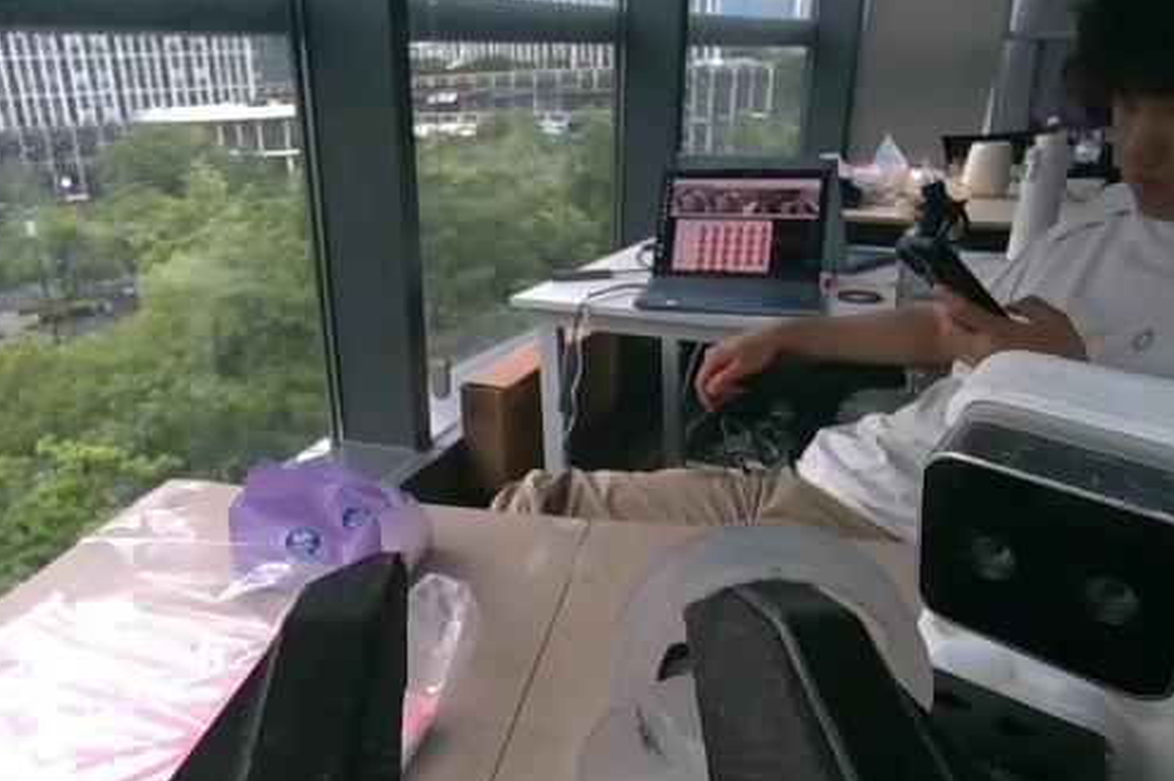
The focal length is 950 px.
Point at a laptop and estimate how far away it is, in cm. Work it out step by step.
Pixel: (737, 239)
Edge pixels: (657, 233), (826, 242)
Size in pixels = sqrt((826 - 657)^2 + (242 - 233)^2) = 169 px
Physical size ≈ 26.4 cm
Depth = focal length * physical size / size in pixels = 950 * 26.4 / 169 = 148.4 cm
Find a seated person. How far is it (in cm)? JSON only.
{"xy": [1029, 263], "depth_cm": 100.0}
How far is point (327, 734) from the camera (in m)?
0.069
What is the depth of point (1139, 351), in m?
0.892
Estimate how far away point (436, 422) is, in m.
1.721
